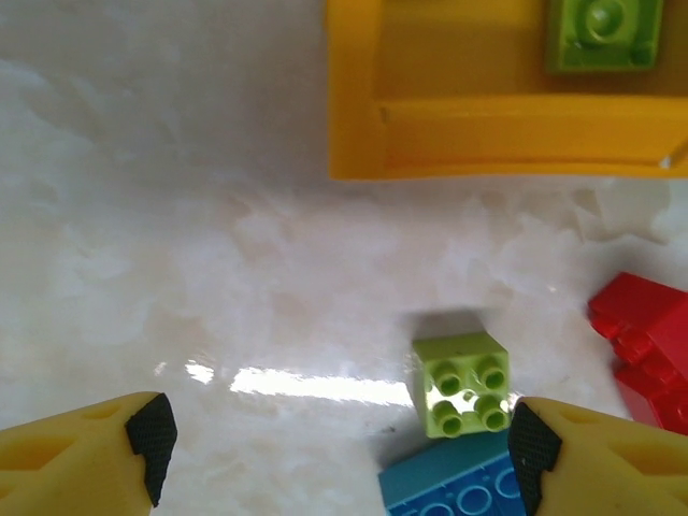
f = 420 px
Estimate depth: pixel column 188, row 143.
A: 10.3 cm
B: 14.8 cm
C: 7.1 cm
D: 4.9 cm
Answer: B
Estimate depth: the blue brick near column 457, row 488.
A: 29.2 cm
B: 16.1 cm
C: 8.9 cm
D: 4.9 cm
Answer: B
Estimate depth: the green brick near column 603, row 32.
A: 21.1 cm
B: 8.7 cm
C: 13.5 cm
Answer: C
